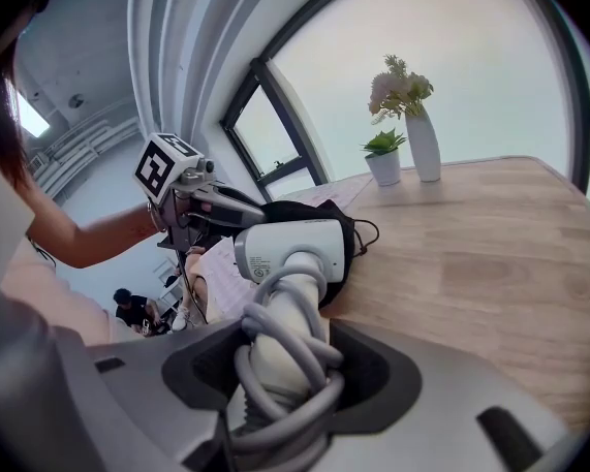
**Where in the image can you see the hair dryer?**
(x=288, y=250)

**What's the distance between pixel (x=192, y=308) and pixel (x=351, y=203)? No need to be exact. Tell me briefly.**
About 57 in apart.

